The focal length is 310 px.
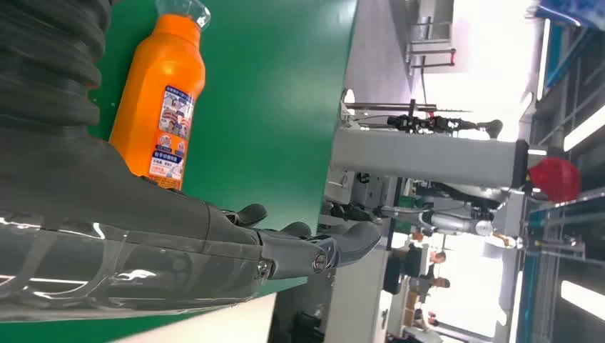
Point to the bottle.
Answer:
[160,108]

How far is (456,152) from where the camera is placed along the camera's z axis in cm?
141.3
